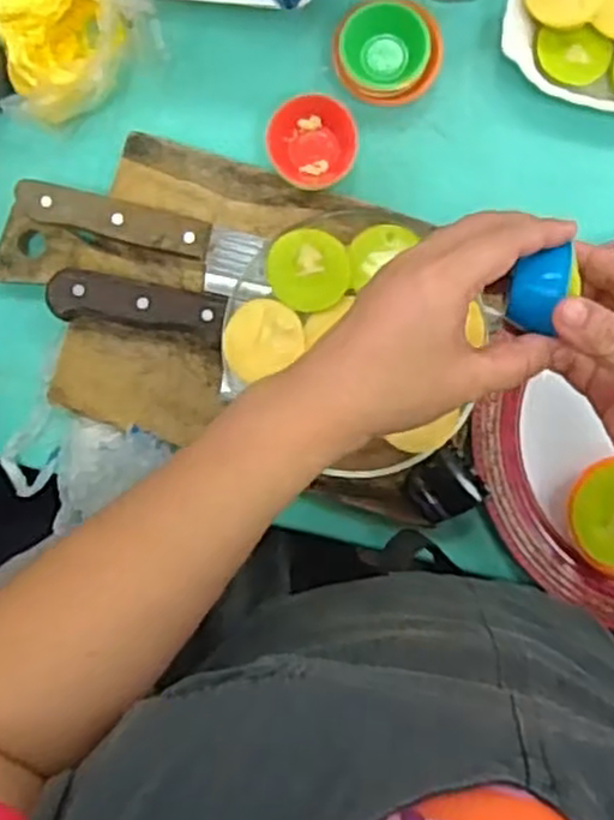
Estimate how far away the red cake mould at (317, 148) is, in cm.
55.2
